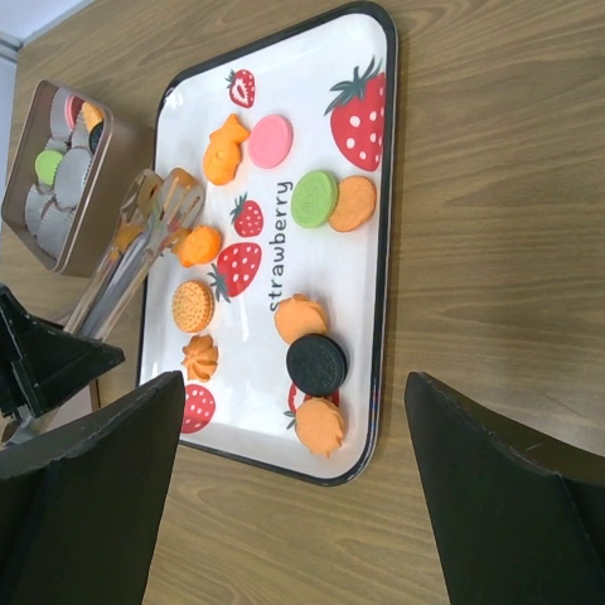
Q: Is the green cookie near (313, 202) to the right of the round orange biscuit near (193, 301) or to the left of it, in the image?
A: Right
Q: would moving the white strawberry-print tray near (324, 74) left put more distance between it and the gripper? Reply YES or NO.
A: NO
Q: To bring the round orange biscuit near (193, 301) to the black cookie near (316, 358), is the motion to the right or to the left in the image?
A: Right
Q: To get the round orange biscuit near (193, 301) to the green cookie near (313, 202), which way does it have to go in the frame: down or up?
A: Up
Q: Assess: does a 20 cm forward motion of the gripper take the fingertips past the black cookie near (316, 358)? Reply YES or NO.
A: YES
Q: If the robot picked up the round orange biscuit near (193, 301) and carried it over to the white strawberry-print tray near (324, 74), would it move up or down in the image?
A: Up
